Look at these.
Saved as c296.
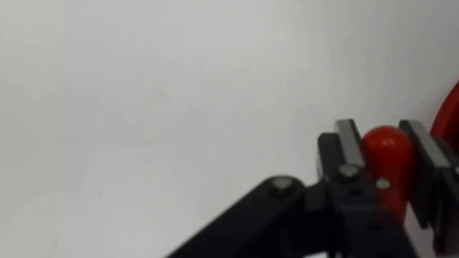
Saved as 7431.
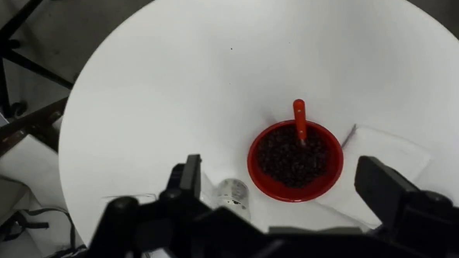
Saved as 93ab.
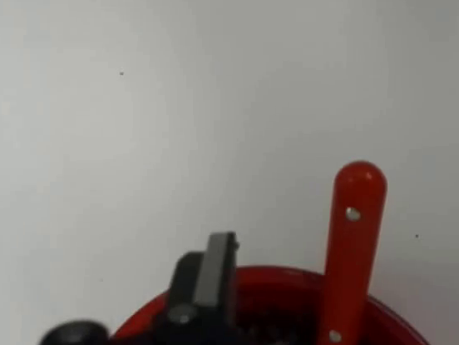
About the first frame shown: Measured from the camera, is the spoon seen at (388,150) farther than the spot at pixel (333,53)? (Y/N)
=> N
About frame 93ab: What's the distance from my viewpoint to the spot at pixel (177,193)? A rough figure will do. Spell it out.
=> twelve inches
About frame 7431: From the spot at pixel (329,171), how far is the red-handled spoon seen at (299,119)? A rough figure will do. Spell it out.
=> five inches
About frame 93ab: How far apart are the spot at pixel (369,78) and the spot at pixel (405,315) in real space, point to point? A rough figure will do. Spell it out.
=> four inches
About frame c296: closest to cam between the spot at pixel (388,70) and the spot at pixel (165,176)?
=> the spot at pixel (388,70)
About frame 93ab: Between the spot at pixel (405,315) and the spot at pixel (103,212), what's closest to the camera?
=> the spot at pixel (405,315)
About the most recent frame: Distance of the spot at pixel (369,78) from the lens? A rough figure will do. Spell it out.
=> eleven inches
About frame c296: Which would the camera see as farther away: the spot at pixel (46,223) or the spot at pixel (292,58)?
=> the spot at pixel (46,223)
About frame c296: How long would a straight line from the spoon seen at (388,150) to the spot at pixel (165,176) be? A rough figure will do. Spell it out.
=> nine inches
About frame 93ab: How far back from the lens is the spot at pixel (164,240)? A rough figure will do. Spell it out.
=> twelve inches
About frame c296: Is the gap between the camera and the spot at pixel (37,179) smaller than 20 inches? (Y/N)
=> Y
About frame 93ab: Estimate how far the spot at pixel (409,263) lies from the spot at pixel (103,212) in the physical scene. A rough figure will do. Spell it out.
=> six inches
